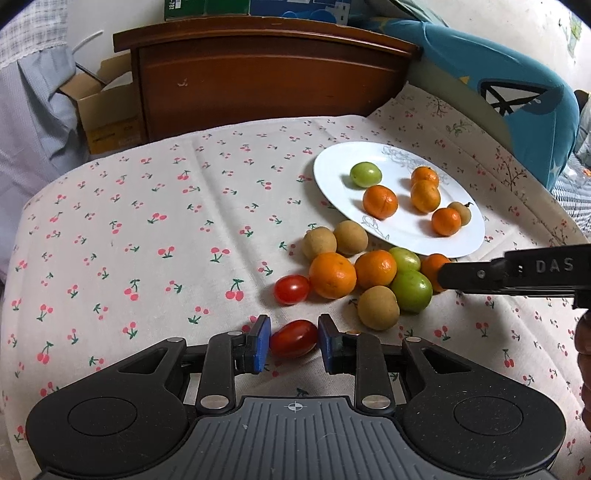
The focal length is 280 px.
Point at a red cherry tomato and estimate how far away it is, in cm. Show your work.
Position in the image: (296, 339)
Opposite edges: (285, 324), (303, 355)
Apparent size = sqrt((303 - 285)**2 + (355 - 324)**2) = 36 px
True size ~ 2.0 cm
Depth = focal length * true size / apparent size = 280 * 2.0 / 36 = 15.6 cm
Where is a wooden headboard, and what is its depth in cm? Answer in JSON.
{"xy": [206, 72], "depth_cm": 31.2}
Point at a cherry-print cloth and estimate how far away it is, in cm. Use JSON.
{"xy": [173, 237], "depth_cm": 20.9}
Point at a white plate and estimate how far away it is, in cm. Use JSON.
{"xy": [407, 229], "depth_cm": 24.6}
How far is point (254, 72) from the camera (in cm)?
33.6
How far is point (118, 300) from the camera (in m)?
0.164
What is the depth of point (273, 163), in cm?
29.9
